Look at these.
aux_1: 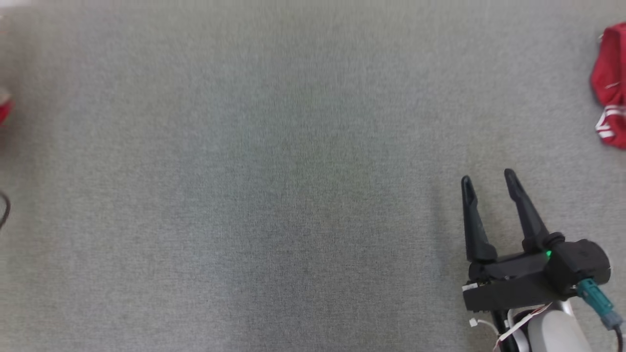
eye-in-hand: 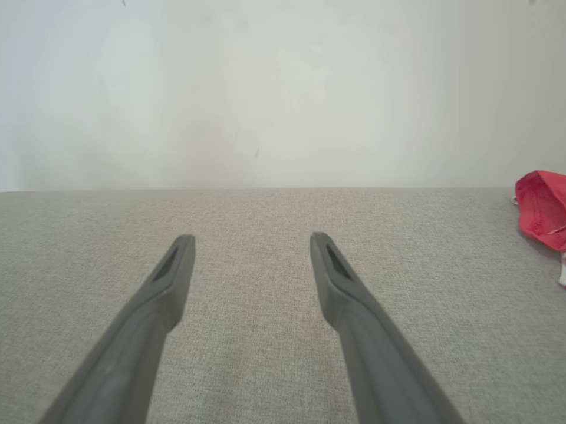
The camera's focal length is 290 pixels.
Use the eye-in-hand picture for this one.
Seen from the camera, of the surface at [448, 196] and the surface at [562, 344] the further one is the surface at [448, 196].
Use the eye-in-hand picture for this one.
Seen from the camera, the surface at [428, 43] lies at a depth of 0.423 metres.
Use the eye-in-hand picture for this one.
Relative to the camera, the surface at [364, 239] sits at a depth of 0.253 metres.
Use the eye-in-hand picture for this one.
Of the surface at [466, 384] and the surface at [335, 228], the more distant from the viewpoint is the surface at [335, 228].
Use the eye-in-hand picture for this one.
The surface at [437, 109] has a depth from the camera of 0.459 metres.
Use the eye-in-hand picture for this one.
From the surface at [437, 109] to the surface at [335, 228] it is 0.313 metres.
